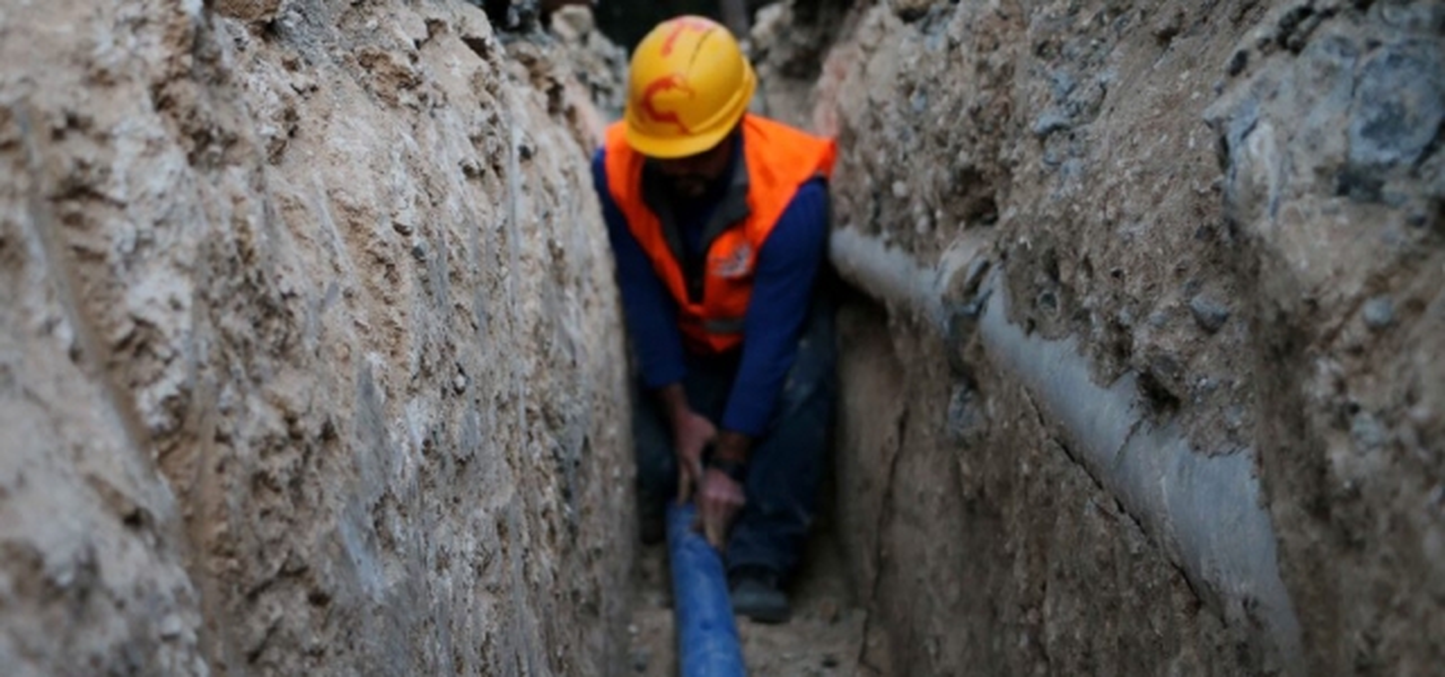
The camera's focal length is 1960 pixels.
Q1. I'm about to grab the dark trousers. How wide is it, in m?
A1. about 0.39 m

Q2. I'm about to grab the yellow hard hat. How wide is it, in m?
A2. about 0.22 m

Q3. I'm about to grab the blue long-sleeve shirt. How wide is it, in m?
A3. about 0.45 m

